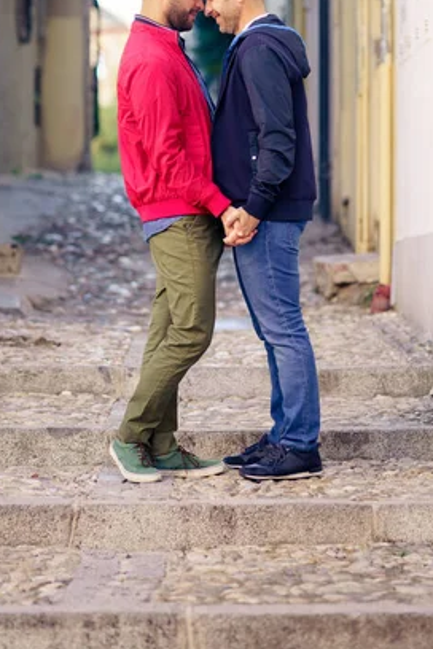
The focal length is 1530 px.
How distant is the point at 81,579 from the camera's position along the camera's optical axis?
14.6ft

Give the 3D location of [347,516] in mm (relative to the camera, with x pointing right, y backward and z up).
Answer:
(421, -4928, -615)

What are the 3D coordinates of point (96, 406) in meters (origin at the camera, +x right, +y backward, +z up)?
(-0.53, -6.71, -0.36)

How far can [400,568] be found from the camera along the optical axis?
4594mm

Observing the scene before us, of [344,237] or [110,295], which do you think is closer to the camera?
[110,295]

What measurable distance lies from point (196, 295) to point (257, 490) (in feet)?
2.30

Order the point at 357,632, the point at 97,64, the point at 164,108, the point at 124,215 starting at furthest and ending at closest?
the point at 97,64 → the point at 124,215 → the point at 164,108 → the point at 357,632

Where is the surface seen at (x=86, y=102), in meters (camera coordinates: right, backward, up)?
(-2.10, -24.61, 3.59)

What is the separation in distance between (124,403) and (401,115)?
305 cm

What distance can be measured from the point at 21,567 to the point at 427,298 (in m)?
3.76

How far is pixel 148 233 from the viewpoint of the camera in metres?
5.23

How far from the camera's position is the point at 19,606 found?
13.5ft

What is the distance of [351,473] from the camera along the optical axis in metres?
5.54

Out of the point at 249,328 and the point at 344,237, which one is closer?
the point at 249,328

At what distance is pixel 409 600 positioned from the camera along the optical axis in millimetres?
4205

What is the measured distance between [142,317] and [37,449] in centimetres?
398

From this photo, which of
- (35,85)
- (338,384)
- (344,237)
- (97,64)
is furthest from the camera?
(97,64)

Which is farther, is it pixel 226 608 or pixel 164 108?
pixel 164 108

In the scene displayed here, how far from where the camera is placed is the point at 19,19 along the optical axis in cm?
2126

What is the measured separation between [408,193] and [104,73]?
5235 cm

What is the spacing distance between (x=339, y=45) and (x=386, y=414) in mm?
7596

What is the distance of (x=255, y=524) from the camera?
4.91m

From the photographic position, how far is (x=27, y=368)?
7.12 metres
